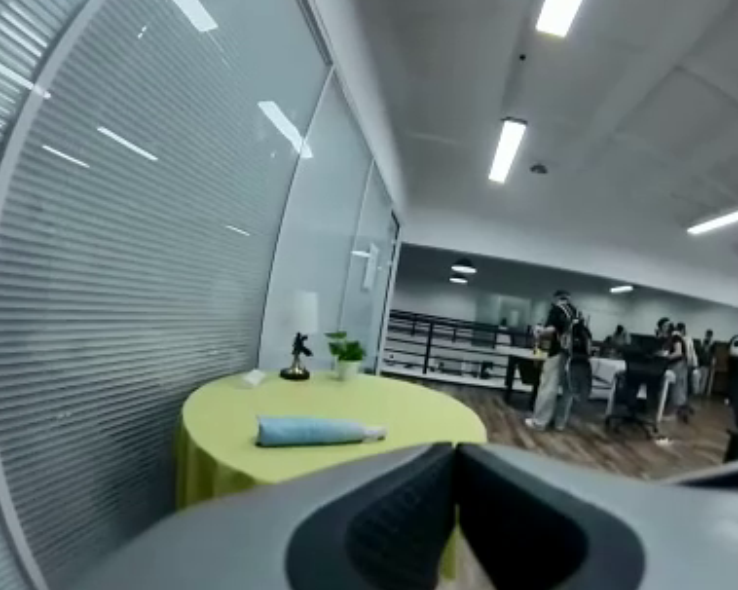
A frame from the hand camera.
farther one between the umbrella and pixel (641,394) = pixel (641,394)
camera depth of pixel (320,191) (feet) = 6
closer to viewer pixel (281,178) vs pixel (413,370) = pixel (281,178)
